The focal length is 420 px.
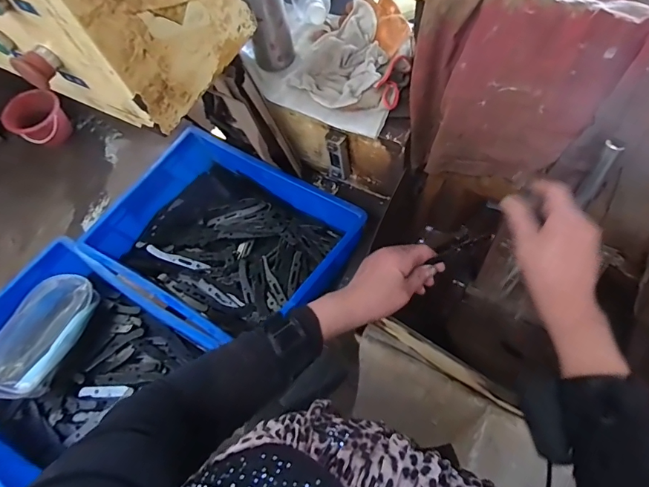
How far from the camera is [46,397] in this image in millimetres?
746

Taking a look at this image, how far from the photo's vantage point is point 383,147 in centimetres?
65.8

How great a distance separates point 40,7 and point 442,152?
0.443 meters

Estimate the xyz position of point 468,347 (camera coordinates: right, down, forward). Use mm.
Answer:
(236, 166, 685)

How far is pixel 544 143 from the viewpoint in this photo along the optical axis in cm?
47.0

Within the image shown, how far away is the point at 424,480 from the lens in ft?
0.954

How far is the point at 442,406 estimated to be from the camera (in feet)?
2.060

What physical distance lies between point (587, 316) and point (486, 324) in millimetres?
323

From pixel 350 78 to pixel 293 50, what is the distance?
0.528 ft

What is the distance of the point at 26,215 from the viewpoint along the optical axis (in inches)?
72.06

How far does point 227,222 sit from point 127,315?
0.779ft

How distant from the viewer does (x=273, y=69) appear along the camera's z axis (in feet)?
2.314

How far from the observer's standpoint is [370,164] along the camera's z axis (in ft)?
2.323

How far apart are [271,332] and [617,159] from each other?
16.48 inches

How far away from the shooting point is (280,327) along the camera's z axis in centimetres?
45.2

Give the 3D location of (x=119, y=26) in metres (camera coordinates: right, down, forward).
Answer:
(-0.182, -0.196, 0.381)

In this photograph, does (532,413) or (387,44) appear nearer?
(532,413)

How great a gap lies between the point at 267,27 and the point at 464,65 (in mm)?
316

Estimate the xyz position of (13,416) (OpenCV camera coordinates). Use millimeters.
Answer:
(-483, 267, 737)

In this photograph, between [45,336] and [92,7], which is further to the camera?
[45,336]

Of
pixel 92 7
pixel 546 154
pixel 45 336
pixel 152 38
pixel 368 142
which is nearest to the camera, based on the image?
pixel 92 7

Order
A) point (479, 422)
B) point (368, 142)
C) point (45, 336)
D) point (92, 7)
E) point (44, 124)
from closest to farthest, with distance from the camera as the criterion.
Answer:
point (92, 7) < point (479, 422) < point (368, 142) < point (45, 336) < point (44, 124)

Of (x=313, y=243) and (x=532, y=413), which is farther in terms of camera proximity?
(x=313, y=243)
